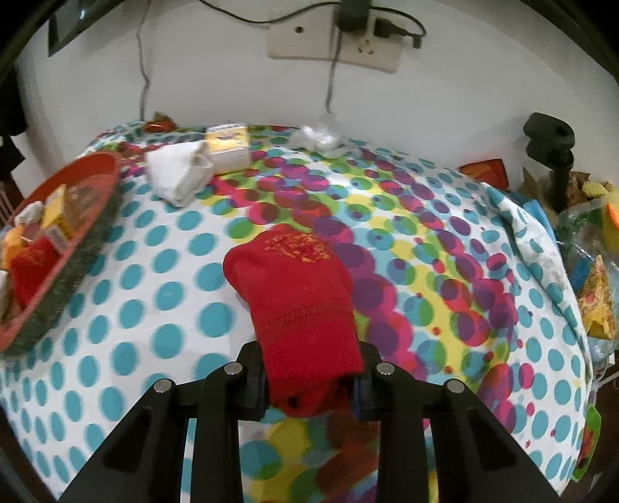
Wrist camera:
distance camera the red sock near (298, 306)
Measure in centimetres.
9.0 centimetres
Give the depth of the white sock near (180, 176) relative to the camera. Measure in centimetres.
19.3 centimetres
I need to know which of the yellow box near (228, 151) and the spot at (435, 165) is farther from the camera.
the spot at (435, 165)
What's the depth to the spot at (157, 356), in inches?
4.9 inches
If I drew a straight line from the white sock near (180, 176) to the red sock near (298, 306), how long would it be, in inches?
7.3 inches
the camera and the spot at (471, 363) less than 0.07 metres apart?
no
